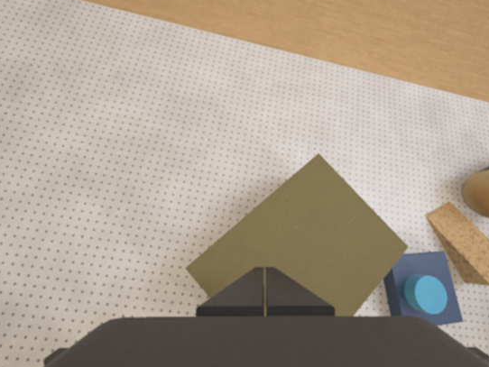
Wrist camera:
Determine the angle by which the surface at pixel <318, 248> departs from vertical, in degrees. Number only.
90

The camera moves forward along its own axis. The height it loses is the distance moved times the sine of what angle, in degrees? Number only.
71

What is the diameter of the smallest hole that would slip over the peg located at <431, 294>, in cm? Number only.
4.1

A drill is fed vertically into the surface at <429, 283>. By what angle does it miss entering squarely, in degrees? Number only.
0

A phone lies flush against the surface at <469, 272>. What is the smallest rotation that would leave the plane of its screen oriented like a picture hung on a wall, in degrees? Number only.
0

